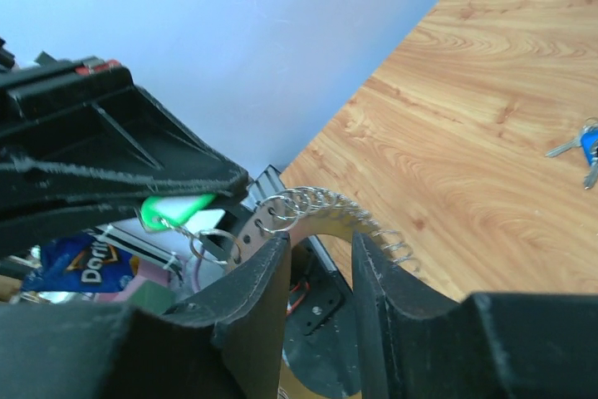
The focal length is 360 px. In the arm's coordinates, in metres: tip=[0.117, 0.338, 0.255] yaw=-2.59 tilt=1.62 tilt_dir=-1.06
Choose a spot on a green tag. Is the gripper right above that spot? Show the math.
Green tag: pixel (174, 209)
Spot straight below the gripper: (512, 380)
Offset right in the image ≈ -0.037 m
Offset up in the image ≈ 0.010 m
Image right, in the arm's axes = (cos(yaw), sin(yaw)) = (cos(-2.59), sin(-2.59)) = (-0.852, -0.524)
Image up, in the arm's axes = (-sin(yaw), cos(yaw)) = (0.524, -0.852)
Move = offset right · image right + offset up · image up = -0.037 · (-0.852, -0.524) + 0.010 · (0.524, -0.852) = (0.037, 0.011) m
Target = tip + move = (0.117, 0.338) + (0.037, 0.011) = (0.154, 0.349) m
Length of the move = √(0.037² + 0.011²) = 0.039 m
Lined up (within 0.02 m)? 0.039 ≥ 0.02, so no
